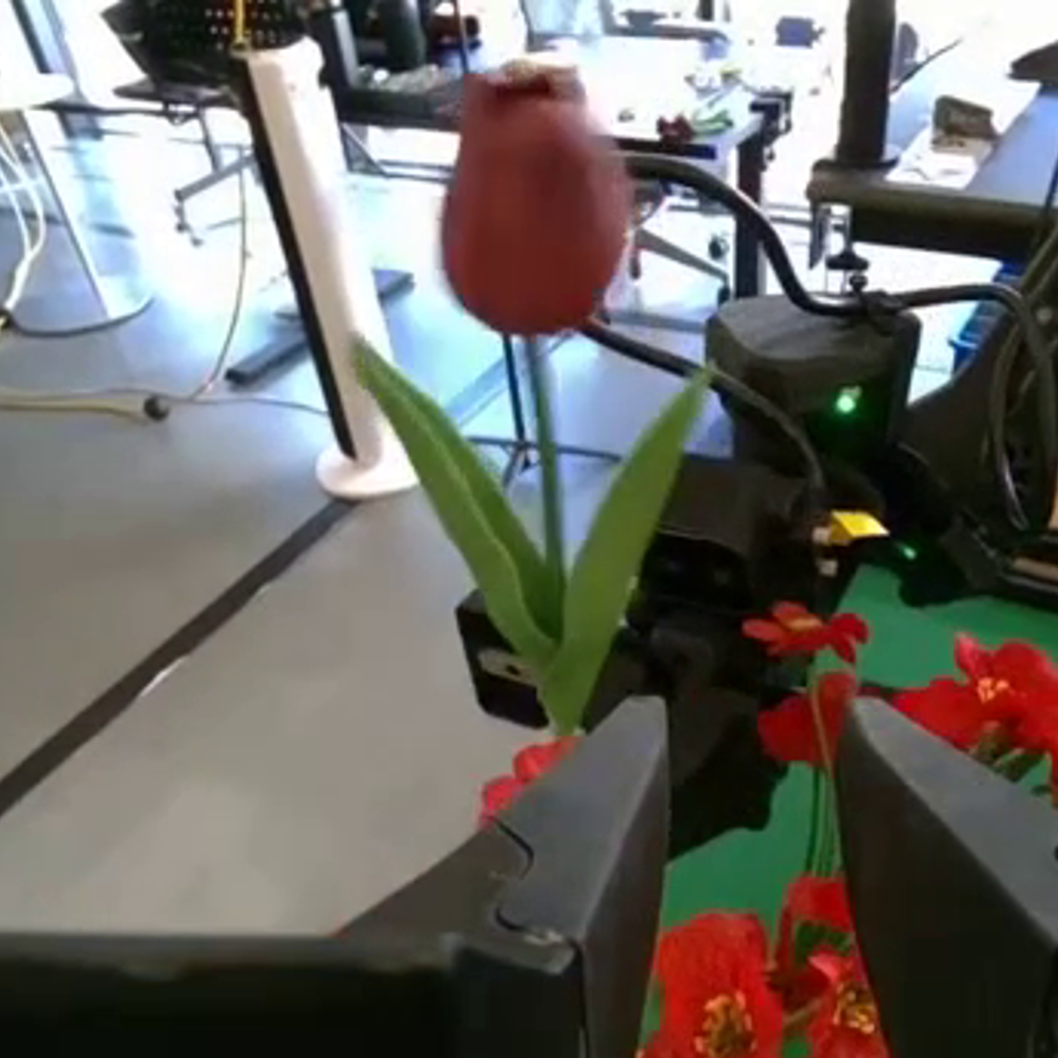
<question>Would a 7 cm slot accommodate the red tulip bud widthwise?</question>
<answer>yes</answer>
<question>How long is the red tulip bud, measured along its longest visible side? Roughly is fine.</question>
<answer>My estimate is 4 cm.</answer>
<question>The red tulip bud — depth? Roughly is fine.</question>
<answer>16 cm.</answer>
